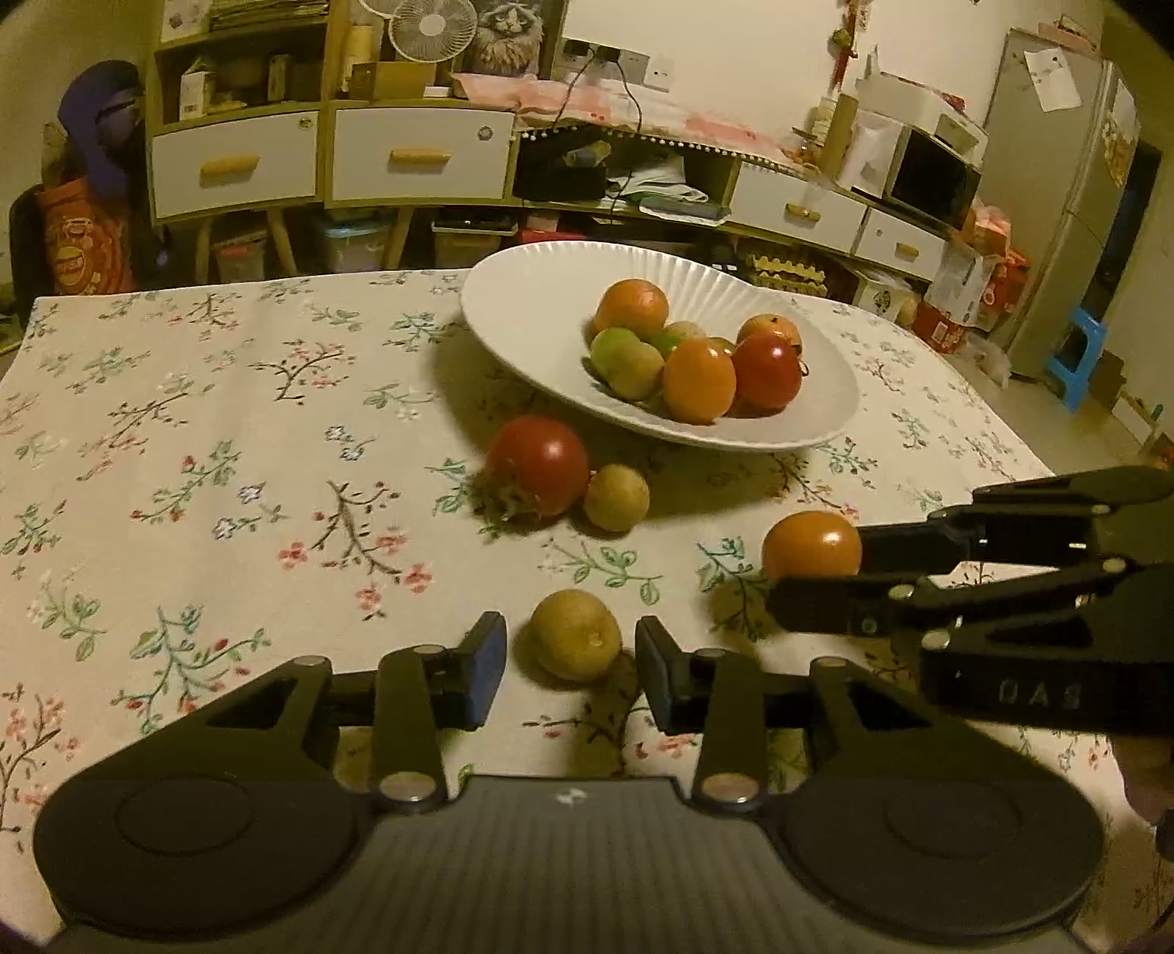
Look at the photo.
- is there a small yellow-brown fruit here
- Yes.
- Find any tablecloth and give the pixel.
- <184, 412>
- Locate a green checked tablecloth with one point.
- Can't see any green checked tablecloth.
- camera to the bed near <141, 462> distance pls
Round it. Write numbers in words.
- Bed not visible.
